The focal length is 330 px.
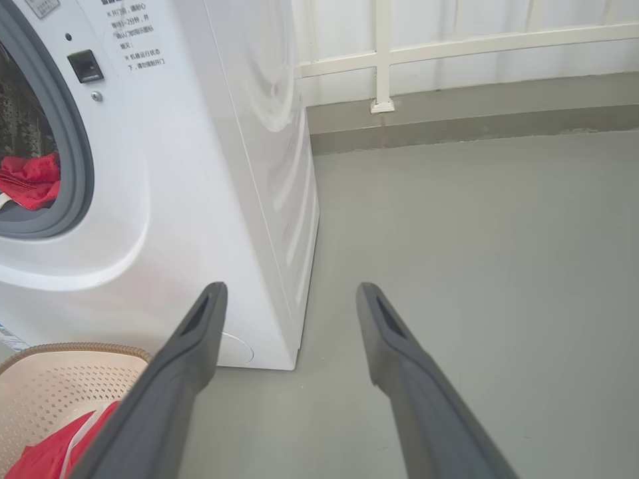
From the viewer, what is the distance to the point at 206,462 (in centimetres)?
41.0

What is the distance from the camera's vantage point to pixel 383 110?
97.0cm

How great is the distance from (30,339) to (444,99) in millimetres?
1161

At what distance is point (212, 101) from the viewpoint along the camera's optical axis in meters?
0.233

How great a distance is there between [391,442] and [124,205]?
0.415 m

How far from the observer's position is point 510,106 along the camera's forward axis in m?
0.916

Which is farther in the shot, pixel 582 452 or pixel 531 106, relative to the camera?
pixel 531 106

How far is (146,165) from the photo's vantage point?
0.845ft

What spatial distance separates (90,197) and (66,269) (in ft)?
0.477

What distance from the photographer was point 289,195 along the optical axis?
46.6 cm

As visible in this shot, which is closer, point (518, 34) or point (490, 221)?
point (490, 221)

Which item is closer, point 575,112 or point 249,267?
point 249,267

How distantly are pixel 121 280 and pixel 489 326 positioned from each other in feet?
1.701

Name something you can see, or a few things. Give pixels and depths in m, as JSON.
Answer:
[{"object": "low grey kerb", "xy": [521, 99], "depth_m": 0.936}]

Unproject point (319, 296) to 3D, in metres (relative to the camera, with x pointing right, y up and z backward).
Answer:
(-0.002, -0.104, -0.597)

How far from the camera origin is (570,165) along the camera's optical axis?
0.796 m

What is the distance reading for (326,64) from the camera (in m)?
0.921

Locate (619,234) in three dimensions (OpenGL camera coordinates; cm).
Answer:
(52.8, 0.9, -62.3)
